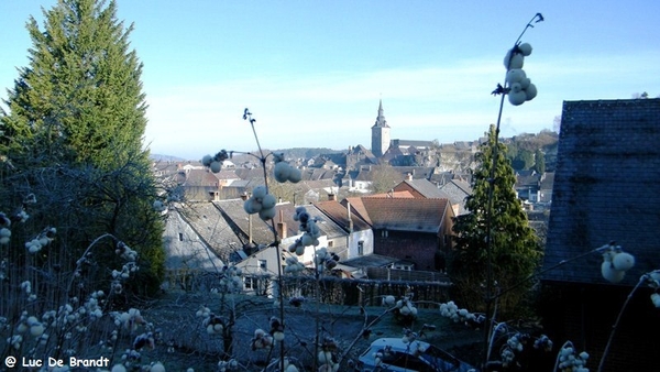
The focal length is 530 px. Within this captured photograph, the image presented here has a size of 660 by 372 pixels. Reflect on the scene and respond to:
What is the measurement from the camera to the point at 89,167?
1060 cm

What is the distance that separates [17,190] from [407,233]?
27.8 meters

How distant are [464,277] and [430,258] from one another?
1799cm

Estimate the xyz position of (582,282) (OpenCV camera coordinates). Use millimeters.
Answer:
(4135, 1576, 8711)

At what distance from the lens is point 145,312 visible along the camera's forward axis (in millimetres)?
5785

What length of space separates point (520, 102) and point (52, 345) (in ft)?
10.2

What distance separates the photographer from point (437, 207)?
34125 millimetres

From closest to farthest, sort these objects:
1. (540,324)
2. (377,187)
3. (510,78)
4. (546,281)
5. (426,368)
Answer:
(510,78)
(426,368)
(546,281)
(540,324)
(377,187)

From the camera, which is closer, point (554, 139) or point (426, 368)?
point (426, 368)

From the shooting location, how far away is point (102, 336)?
3.96 m

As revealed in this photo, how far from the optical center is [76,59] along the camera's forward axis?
44.7ft

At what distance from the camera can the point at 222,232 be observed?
2592cm

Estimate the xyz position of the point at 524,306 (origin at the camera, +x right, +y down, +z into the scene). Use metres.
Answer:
(4.70, 2.92, 12.88)

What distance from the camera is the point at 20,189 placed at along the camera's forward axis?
28.4ft

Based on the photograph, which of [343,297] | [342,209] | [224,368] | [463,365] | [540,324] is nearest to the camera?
[224,368]

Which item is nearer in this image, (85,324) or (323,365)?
(323,365)

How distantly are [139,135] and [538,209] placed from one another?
1903 inches

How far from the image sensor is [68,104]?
12.2m

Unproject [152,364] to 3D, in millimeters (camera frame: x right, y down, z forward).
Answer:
(-719, 723, 2152)

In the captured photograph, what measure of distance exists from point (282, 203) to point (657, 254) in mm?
24127

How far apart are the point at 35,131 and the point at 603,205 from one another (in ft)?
41.7

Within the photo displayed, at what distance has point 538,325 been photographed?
13.2 metres

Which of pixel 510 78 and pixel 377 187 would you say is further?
pixel 377 187
